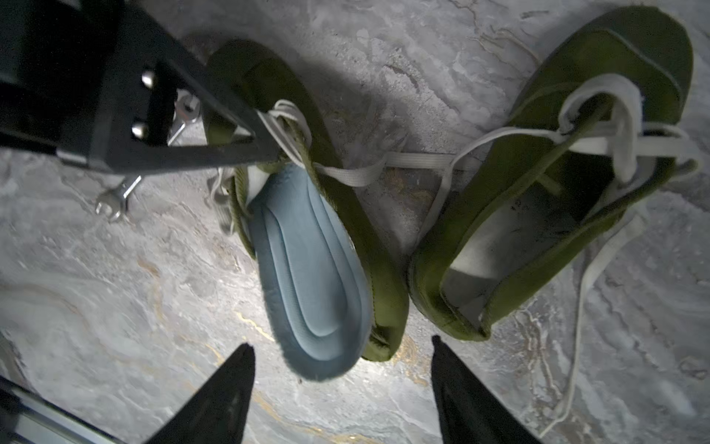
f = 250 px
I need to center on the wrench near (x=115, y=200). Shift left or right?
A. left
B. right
A
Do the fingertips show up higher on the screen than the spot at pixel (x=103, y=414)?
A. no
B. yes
B
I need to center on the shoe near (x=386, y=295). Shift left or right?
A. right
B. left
A
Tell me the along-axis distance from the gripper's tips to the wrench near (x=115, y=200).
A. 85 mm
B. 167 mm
B
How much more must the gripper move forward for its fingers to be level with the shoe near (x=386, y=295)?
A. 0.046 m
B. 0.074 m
B
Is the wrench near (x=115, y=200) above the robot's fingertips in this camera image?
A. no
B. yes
B
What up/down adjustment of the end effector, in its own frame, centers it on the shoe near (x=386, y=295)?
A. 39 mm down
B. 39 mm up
A
